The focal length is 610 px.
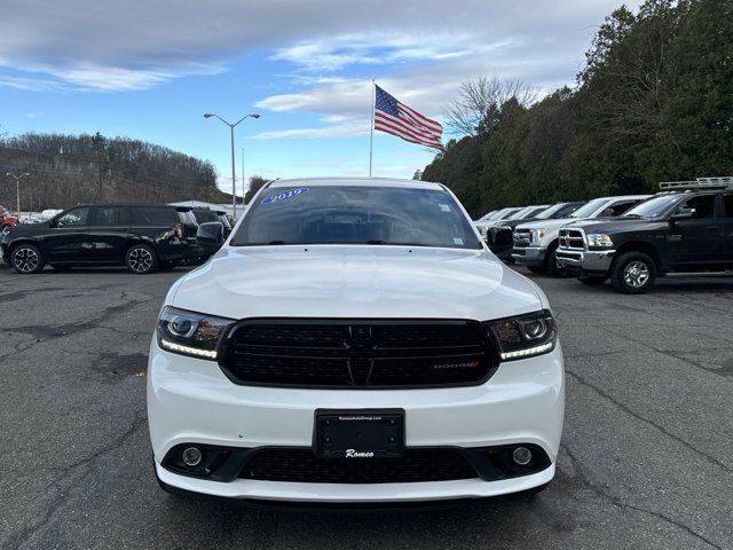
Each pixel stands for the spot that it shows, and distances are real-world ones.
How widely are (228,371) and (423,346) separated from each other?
0.84 m

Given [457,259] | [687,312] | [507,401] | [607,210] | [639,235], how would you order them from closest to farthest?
[507,401] → [457,259] → [687,312] → [639,235] → [607,210]

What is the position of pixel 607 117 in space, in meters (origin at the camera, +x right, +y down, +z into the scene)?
(10.80, -7.05, 27.39)

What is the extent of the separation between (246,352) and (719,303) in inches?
398

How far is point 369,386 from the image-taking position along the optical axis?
8.45 feet

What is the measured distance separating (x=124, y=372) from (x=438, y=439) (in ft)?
13.7

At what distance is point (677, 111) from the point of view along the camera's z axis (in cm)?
2150

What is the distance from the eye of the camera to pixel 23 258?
15.4 m

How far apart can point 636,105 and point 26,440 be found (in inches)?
1062

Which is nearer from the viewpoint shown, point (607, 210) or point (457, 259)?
point (457, 259)

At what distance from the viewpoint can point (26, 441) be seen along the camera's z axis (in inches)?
159

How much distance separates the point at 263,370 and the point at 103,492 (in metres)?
1.43

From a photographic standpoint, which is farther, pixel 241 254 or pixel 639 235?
pixel 639 235

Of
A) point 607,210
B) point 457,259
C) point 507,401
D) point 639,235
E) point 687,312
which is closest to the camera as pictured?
point 507,401

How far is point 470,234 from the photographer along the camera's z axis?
4.22 metres

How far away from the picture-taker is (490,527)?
2.95 meters

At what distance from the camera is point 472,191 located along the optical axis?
63312mm

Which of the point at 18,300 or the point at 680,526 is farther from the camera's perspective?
the point at 18,300

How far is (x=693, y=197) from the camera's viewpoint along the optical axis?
1135 centimetres

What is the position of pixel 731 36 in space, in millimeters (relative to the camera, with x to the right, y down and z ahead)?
(11614, -7603, 19469)

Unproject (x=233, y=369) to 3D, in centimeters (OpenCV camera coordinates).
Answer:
(-57, 40, 262)

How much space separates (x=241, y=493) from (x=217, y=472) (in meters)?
0.14

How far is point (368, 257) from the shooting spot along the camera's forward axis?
3.42 metres
